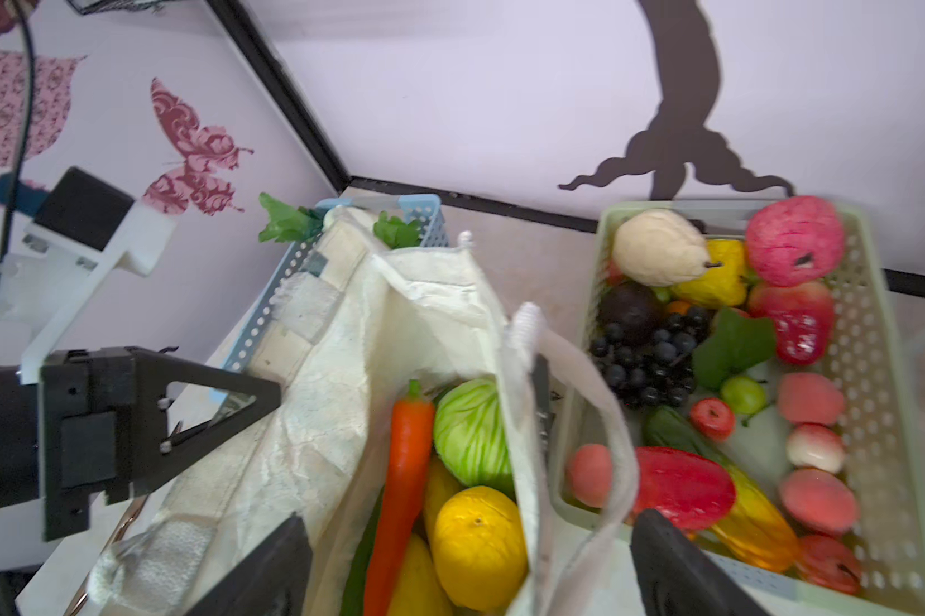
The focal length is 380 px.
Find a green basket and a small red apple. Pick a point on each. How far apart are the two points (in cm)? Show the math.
Green basket: pixel (900, 601), depth ≈ 22.0 cm
Small red apple: pixel (800, 308), depth ≈ 31.7 cm
Difference in the image plane ≈ 16.5 cm
Depth difference = 31.7 − 22.0 = 9.7 cm
Distance = √(difference in the image plane² + depth difference²) = √(16.5² + 9.7²) = 19.1 cm
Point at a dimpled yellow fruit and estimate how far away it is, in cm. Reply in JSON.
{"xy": [480, 547], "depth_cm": 25.3}
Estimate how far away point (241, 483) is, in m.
0.225
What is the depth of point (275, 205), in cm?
51.5
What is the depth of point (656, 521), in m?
0.086
